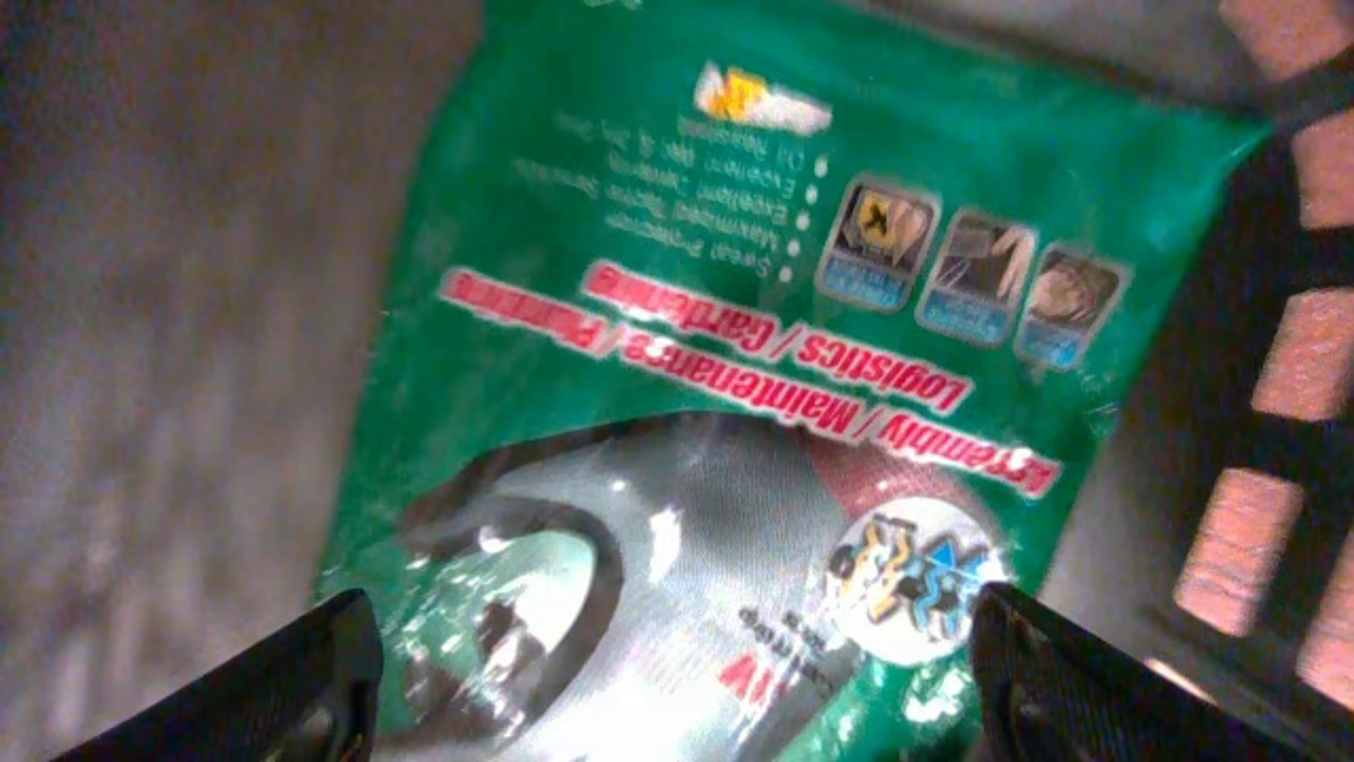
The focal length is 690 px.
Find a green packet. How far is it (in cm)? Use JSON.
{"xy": [800, 236], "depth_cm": 11.5}
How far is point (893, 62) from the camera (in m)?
0.11
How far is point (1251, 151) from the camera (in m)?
0.11
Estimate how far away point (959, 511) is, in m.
0.12
